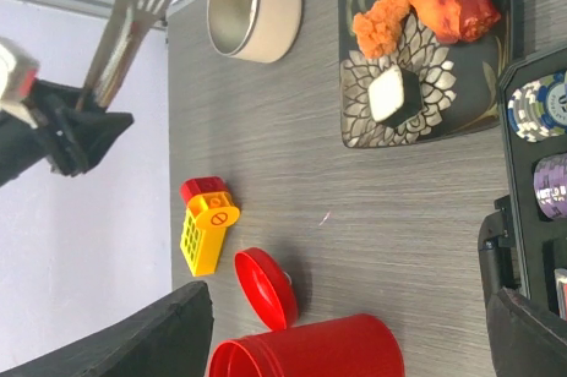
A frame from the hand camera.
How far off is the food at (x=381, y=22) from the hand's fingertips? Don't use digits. thirty-eight centimetres
